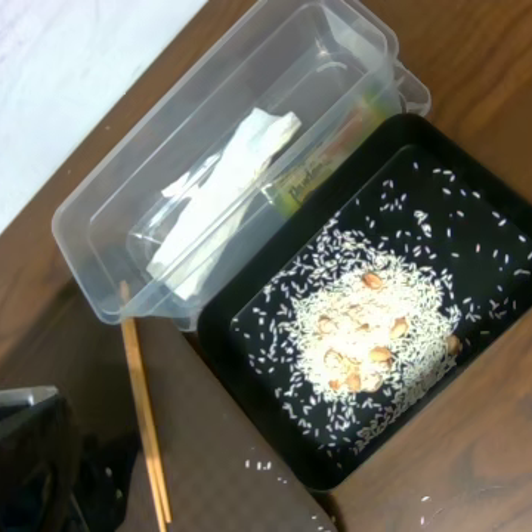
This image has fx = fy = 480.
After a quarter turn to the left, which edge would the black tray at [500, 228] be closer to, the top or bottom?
top

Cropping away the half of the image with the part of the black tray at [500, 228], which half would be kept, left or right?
left

